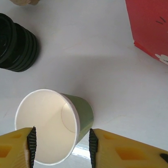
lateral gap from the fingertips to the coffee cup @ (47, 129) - left by 2.3 centimeters
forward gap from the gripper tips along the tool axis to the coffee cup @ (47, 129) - 11.3 centimeters
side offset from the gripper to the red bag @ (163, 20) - right by 6.9 centimeters
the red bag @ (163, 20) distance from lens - 11.0 centimeters
